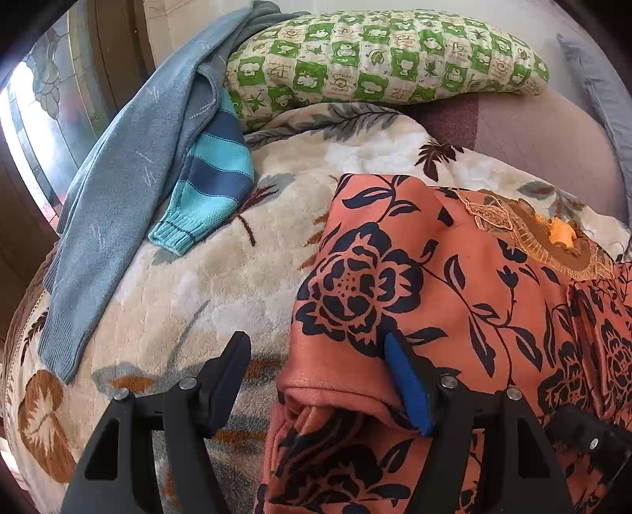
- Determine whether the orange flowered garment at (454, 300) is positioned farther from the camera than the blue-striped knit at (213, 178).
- Nope.
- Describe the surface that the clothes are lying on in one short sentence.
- They are lying on a cream blanket with a leaf pattern.
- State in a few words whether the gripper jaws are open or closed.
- The jaws are open.
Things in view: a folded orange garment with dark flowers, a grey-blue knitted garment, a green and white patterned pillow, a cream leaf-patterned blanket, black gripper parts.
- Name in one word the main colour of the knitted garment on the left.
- Blue
